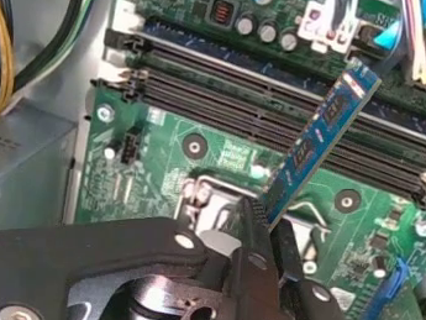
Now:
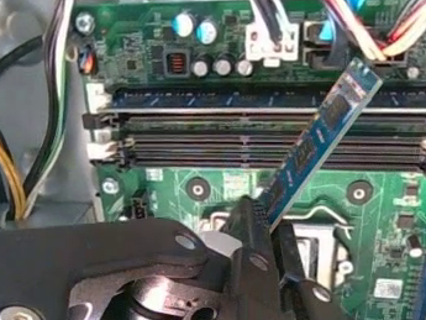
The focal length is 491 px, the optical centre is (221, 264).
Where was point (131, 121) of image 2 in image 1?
[152, 54]
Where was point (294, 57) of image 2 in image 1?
[343, 50]
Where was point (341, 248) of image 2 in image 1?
[311, 248]
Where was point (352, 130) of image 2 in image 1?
[362, 139]
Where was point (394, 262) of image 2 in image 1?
[354, 276]
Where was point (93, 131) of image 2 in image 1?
[107, 49]
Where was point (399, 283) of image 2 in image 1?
[351, 297]
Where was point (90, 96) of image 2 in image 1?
[117, 12]
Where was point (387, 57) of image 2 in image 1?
out of view
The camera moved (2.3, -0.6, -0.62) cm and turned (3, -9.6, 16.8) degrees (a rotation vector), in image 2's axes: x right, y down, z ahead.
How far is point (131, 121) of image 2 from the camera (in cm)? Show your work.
In image 1: (152, 54)
Lens distortion: small
Corrected for the turn = (152, 54) rotated by (-3, 9.6, -16.8) degrees = (182, 103)
Disparity in x = 182 - 131 = 51 px
Pixels from centre = 182 - 221 = -39 px
Depth = (focal length * move right - pixels from centre * move ahead) / disparity = (491 * 2.3 - (-39) * (-0.62)) / 51 = (1129.3 - 24.18) / 51 = 1105.12 / 51 = 21.7 cm
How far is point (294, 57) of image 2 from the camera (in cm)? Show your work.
In image 1: (343, 50)
Lens distortion: small
Corrected for the turn = (343, 50) rotated by (-3, 9.6, -16.8) degrees = (363, 32)
Disparity in x = 363 - 294 = 69 px
Pixels from centre = 363 - 221 = 142 px
Depth = (focal length * move right - pixels from centre * move ahead) / disparity = (491 * 2.3 - 142 * (-0.62)) / 69 = (1129.3 - (-88.04)) / 69 = 1217.34 / 69 = 17.6 cm
